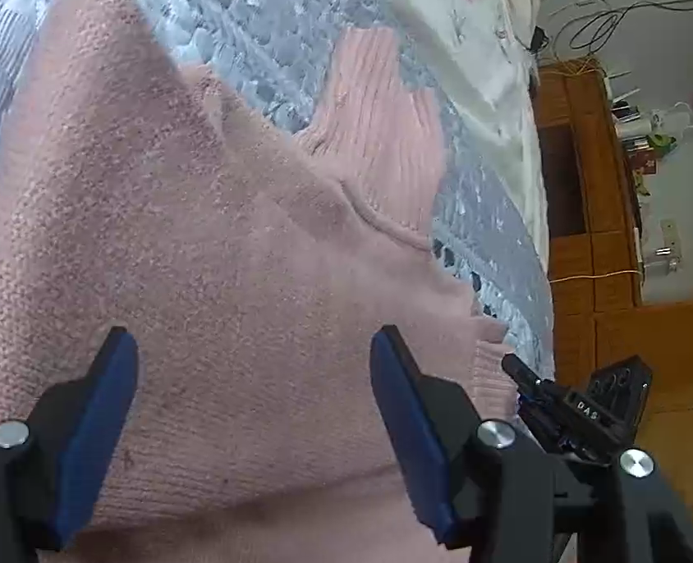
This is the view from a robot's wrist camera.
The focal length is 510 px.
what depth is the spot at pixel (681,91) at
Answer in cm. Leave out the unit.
217.8
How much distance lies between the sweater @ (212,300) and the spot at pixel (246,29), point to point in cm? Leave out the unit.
15.9
